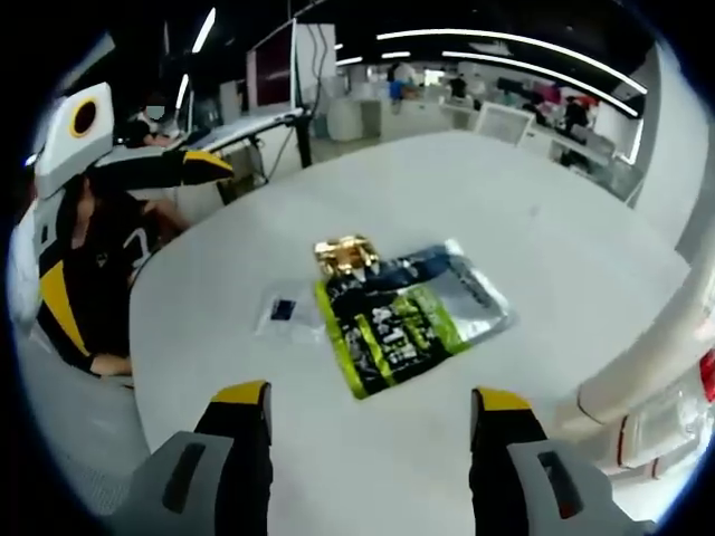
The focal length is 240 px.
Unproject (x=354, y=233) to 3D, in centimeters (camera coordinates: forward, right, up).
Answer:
(28.3, -2.2, 5.5)

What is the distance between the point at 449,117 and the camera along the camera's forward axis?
1886 millimetres

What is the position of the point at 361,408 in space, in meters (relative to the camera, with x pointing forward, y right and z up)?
(0.145, -0.008, -0.088)

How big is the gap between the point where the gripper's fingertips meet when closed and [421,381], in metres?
0.041

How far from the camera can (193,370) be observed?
15.9 centimetres

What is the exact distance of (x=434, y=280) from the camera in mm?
221

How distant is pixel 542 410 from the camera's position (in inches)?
4.94

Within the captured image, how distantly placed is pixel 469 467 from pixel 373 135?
3473 millimetres

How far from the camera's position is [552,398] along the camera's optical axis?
5.13 inches

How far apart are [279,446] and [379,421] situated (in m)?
0.072

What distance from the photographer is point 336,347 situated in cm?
17.9

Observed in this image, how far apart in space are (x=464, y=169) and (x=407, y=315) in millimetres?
404

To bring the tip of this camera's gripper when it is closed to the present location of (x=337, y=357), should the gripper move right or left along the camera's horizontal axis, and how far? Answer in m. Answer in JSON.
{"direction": "left", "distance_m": 0.038}

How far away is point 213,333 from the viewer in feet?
0.616

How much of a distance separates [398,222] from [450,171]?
9.37 inches

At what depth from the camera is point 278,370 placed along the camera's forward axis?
0.165 meters

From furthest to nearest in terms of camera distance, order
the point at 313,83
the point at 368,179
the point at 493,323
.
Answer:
the point at 313,83
the point at 368,179
the point at 493,323

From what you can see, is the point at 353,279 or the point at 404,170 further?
the point at 404,170

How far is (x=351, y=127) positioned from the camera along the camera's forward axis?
277.9 centimetres

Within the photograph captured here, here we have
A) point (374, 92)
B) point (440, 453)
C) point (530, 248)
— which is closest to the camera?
point (440, 453)

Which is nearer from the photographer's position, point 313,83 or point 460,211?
point 460,211

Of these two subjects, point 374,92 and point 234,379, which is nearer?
point 234,379

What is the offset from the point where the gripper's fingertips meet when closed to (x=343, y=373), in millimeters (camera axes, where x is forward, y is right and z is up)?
(36, -33, -14)

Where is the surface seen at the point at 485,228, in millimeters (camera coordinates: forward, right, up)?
(286, 150, 68)

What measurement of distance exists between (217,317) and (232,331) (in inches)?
1.22

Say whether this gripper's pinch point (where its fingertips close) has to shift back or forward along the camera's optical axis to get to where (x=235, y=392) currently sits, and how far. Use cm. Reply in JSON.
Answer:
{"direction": "back", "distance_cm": 4.4}

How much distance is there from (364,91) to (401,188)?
9.584ft
